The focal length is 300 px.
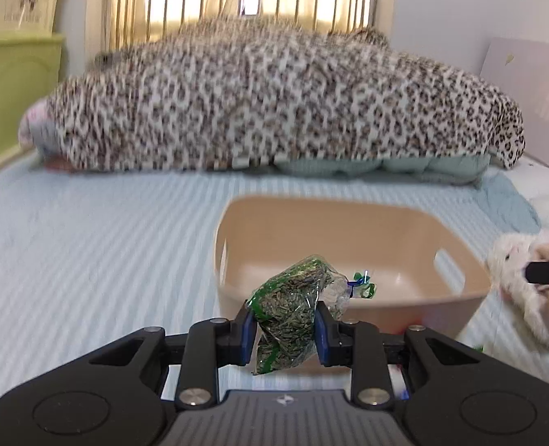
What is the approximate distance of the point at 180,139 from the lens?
69.3cm

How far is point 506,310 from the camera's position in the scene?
36.5cm

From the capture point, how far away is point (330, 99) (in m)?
0.666

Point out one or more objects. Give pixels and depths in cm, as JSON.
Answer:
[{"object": "beige plastic bin", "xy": [350, 234], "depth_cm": 42.8}, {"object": "striped blue bed", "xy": [81, 254], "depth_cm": 42.6}, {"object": "leopard-print blanket", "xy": [277, 103], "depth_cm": 66.5}]

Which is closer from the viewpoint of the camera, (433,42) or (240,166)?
(240,166)

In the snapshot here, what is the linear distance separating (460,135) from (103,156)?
0.952 metres

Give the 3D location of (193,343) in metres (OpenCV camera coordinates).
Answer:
(-0.025, 0.036, 0.084)

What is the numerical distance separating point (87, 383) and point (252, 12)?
2097mm

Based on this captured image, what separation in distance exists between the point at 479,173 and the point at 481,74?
0.859 m

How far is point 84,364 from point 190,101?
28.08 inches

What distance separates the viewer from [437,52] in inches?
46.14

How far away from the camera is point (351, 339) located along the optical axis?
0.097m

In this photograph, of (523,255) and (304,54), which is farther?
(304,54)

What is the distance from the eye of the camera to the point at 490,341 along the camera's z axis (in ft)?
1.038

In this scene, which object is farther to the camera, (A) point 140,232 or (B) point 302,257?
(A) point 140,232

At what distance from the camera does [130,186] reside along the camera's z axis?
2.165ft

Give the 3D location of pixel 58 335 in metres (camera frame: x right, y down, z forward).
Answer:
(-0.268, 0.135, 0.287)

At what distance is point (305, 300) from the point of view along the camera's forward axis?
135 millimetres
